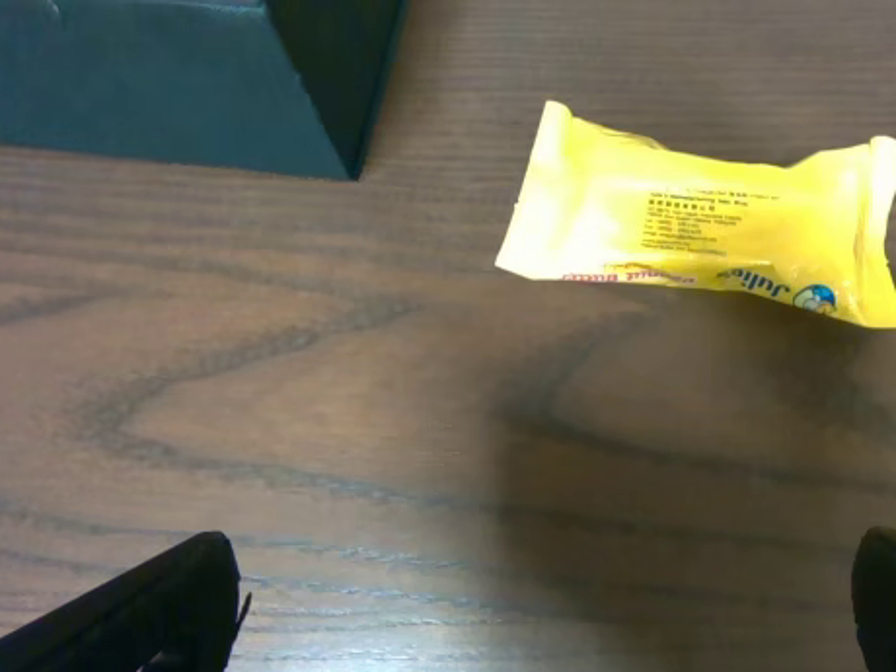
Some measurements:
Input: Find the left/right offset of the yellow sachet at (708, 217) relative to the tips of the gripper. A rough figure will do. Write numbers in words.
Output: right: five centimetres
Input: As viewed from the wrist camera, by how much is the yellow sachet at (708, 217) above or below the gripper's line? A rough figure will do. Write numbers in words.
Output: up: three centimetres
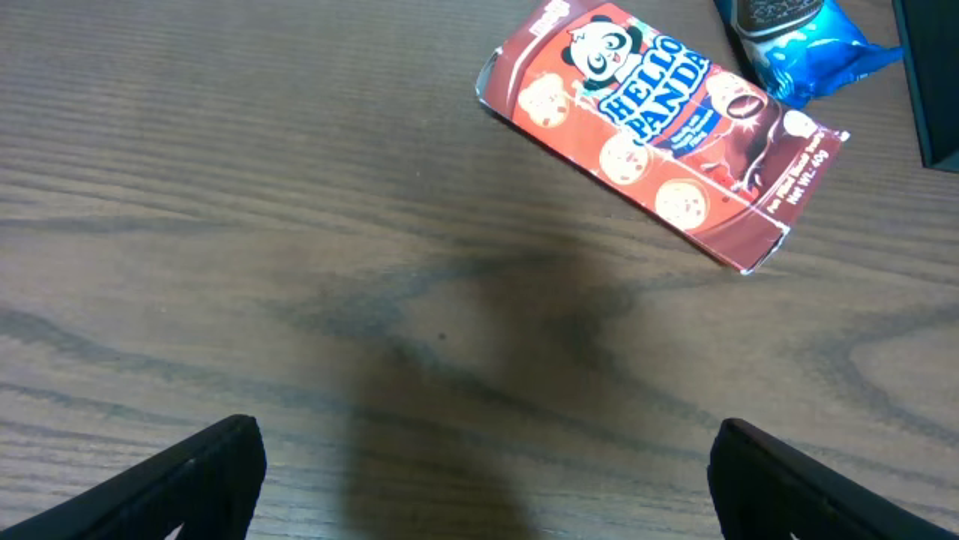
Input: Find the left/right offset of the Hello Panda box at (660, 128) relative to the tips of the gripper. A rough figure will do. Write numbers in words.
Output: right: seven centimetres
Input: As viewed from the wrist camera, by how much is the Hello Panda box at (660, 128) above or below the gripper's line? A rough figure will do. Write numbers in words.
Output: up: four centimetres
